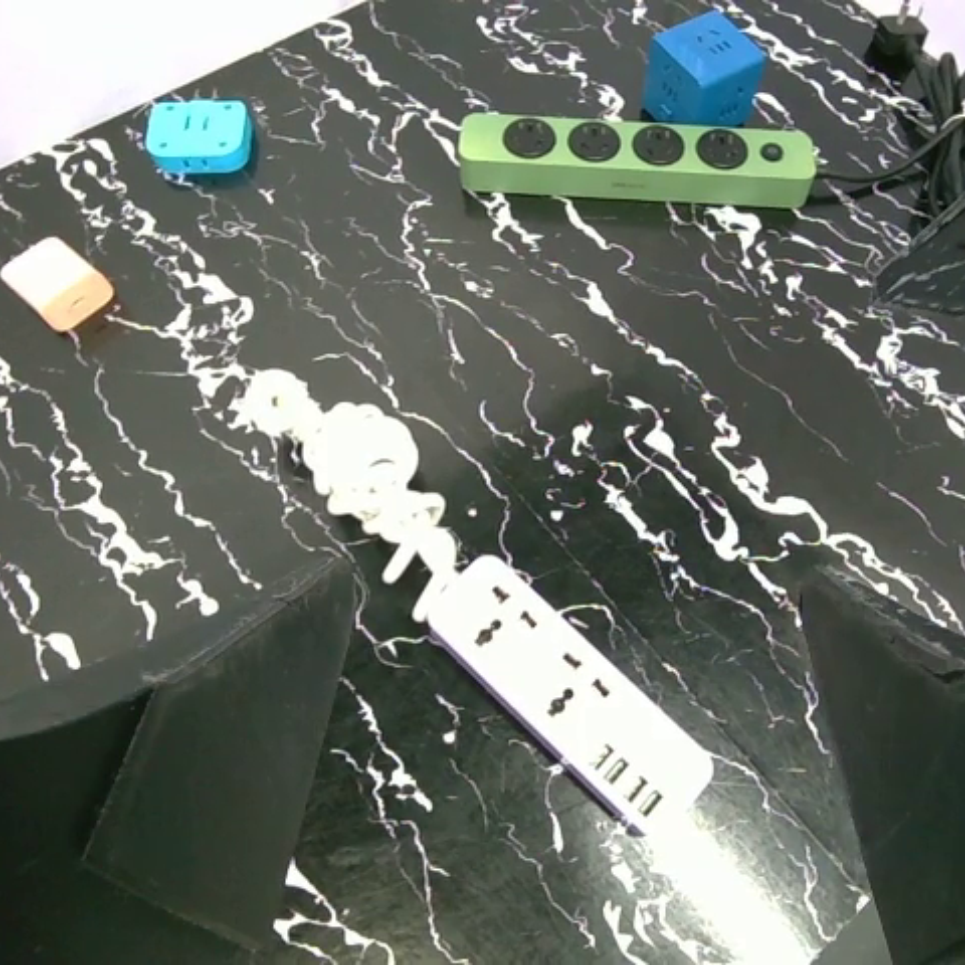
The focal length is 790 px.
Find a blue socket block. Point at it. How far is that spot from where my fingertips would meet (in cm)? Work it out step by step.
Where the fingertips would meet: pixel (577, 591), depth ~ 14.9 cm
Blue socket block: pixel (702, 79), depth ~ 53.1 cm
Forward = object depth - fingertip depth = 53.1 - 14.9 = 38.2 cm
Right of the fingertips ~ 8.0 cm
Down from the fingertips ~ -30.0 cm
Total distance = sqrt(forward**2 + right**2 + down**2) = sqrt(38.2**2 + 8.0**2 + (-30.0)**2) = 49.2 cm
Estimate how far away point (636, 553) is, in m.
0.453
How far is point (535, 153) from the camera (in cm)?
53.5
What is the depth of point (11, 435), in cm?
45.9
